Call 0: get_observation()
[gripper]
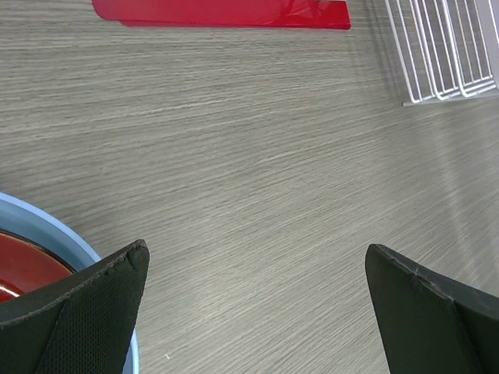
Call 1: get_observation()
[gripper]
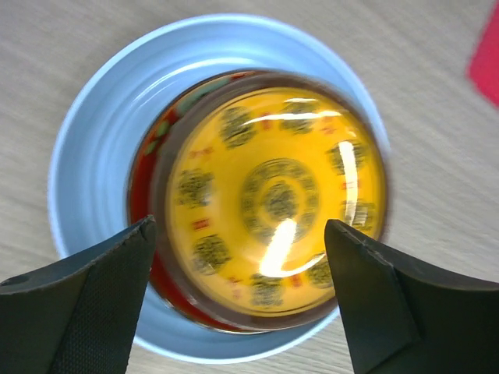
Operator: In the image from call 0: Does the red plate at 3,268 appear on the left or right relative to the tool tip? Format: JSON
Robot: {"answer": "left"}
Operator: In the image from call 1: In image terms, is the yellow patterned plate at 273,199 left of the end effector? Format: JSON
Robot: {"answer": false}
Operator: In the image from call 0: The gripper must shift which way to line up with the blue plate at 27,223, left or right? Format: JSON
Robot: {"answer": "left"}
